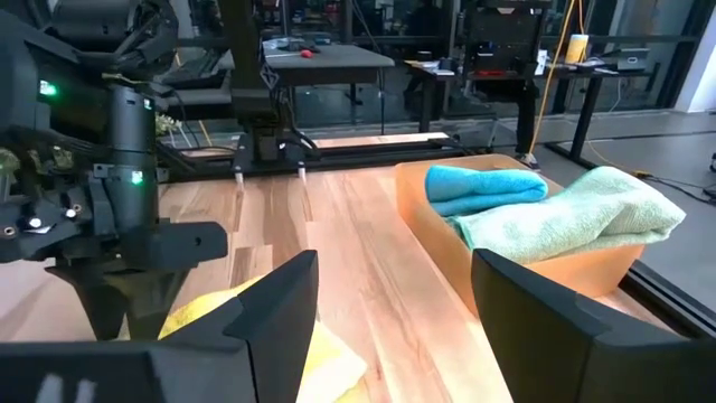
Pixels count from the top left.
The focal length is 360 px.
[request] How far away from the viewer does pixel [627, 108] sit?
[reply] about 4.197 metres
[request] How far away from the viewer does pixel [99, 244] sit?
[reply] about 0.219 metres
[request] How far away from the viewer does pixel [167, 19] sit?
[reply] about 0.251 metres
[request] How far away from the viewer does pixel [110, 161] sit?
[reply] about 0.215 metres
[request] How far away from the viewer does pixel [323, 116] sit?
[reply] about 3.528 metres
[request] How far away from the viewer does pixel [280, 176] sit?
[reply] about 0.623 metres
